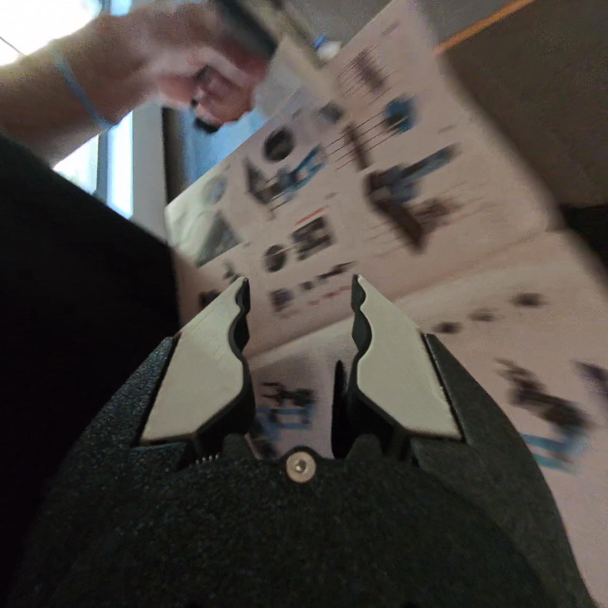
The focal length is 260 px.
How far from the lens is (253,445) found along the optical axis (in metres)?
0.204

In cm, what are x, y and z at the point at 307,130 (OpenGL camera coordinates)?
(0.3, 15.5, -22.8)

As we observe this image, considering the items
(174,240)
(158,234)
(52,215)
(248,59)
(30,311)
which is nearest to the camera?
(30,311)

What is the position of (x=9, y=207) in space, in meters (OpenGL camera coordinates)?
(-0.191, 0.063, -0.165)

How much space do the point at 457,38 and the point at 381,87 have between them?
5.8 cm

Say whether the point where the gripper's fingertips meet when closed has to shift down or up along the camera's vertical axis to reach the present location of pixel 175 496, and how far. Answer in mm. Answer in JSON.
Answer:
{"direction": "down", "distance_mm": 51}

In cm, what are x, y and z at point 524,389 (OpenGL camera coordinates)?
(12.3, -4.8, -14.2)

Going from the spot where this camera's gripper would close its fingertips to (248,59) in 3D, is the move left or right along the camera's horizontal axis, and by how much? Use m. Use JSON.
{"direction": "left", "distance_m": 0.045}

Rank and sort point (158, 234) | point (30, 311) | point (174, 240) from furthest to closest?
point (158, 234) → point (174, 240) → point (30, 311)

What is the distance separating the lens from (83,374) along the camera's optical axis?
0.159 m

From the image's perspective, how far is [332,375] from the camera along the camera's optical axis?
187 mm

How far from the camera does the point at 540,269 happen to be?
0.478 feet

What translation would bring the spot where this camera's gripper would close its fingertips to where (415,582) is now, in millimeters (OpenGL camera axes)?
(18, -57, 114)

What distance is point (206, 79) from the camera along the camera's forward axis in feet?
0.752

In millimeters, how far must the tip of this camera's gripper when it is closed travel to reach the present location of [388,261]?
69

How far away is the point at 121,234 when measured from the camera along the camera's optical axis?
0.751 feet

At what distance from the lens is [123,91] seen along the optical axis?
0.253 meters

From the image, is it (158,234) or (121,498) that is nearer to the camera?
(121,498)

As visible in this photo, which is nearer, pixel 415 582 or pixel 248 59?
pixel 415 582

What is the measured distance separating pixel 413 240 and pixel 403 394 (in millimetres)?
135

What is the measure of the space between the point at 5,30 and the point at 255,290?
2684 mm

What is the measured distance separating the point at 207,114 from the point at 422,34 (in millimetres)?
198

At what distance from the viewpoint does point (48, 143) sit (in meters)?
0.270

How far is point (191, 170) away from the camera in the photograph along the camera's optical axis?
194.6cm

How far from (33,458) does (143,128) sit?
246.5cm

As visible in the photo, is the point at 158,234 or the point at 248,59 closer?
the point at 248,59

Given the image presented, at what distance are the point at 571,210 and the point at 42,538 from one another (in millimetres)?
244
